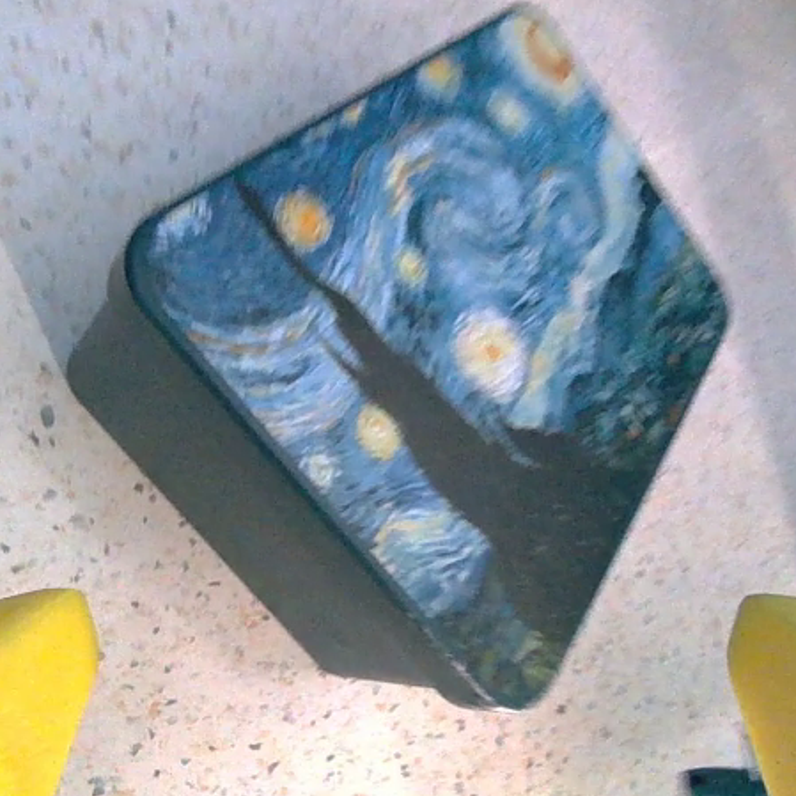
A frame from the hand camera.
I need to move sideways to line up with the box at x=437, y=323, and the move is 0.6cm to the right.
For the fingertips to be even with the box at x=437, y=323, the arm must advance 8.0cm.
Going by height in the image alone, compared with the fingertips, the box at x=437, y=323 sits higher.
